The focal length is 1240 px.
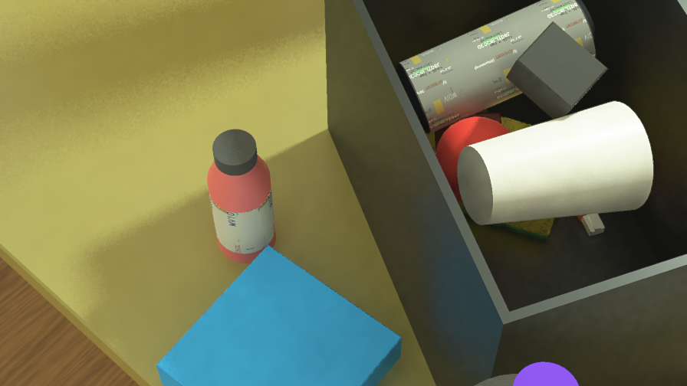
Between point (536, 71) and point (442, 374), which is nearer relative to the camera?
point (536, 71)

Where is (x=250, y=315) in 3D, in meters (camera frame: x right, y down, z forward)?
(-0.066, 0.087, 0.877)

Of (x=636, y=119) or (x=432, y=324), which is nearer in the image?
(x=636, y=119)

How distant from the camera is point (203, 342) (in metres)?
0.866

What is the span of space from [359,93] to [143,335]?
0.790 ft

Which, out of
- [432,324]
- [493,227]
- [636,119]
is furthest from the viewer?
[493,227]

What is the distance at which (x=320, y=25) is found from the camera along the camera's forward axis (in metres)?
1.061

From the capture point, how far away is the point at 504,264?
3.062 ft

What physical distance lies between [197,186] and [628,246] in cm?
33.5

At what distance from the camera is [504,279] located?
3.040 ft

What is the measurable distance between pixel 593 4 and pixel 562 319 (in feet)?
1.024

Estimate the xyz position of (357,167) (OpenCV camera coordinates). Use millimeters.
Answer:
(11, -19, 930)

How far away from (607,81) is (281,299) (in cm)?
29.3

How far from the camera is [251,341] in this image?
86.6 centimetres

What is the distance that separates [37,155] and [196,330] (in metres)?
0.224

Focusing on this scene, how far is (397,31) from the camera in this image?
0.919 meters

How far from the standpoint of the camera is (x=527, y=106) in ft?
3.318

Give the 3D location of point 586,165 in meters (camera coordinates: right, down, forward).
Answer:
(0.151, -0.017, 0.768)

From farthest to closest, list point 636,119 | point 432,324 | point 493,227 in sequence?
point 493,227
point 432,324
point 636,119

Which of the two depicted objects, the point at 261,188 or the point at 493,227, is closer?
the point at 261,188

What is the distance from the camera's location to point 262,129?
3.293 ft

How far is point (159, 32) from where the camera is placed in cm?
105.8

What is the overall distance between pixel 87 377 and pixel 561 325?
45.40 inches
